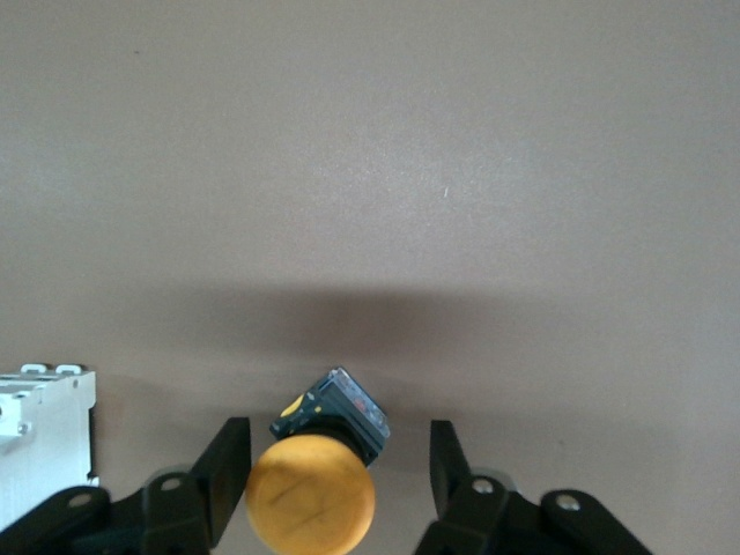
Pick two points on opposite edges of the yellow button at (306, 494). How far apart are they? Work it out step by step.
Real span ~ 3.7 cm
Opposite edges: (246, 494), (374, 494)
Apparent span = 374 - 246 = 128 px
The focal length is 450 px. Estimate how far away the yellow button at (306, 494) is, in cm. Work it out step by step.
Distance = focal length * real span / apparent span = 450 * 3.7 / 128 = 13.0 cm
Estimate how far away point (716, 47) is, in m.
0.189
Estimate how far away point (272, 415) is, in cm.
20.6
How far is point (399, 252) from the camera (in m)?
0.200
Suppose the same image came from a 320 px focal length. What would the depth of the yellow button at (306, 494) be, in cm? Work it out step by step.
Distance = focal length * real span / apparent span = 320 * 3.7 / 128 = 9.2 cm
